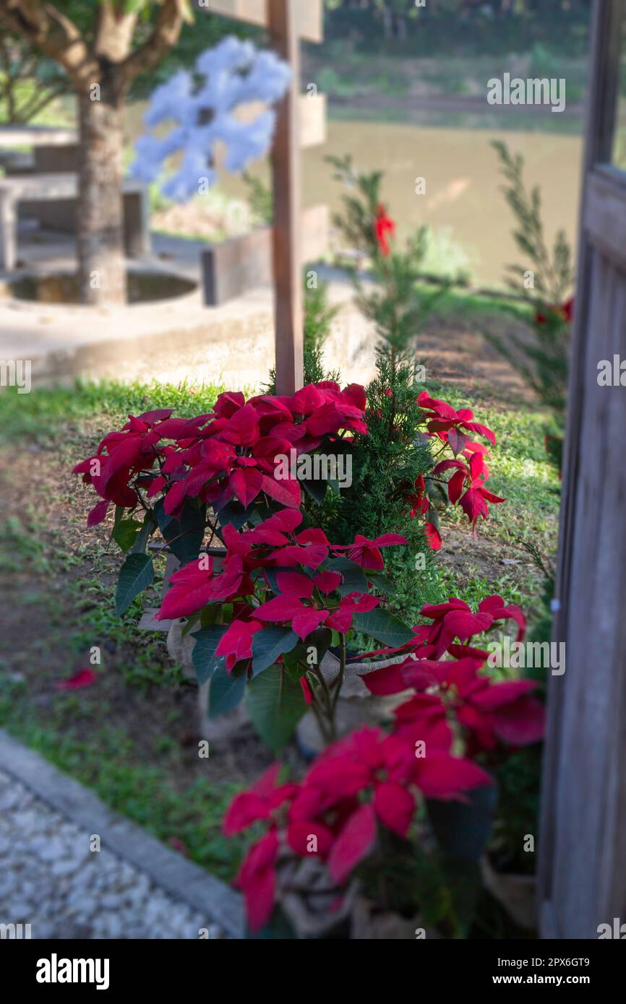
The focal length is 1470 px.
Prompt: How long is the white snowflake decoration, measured along its longest visible side? Round it.
Response: 0.4 meters

Prompt: Report the point-to-point distance between the red poinsettia plant @ column 264, row 541 and the white snowflake decoration @ column 211, row 116. Round it.
Response: 0.9 meters

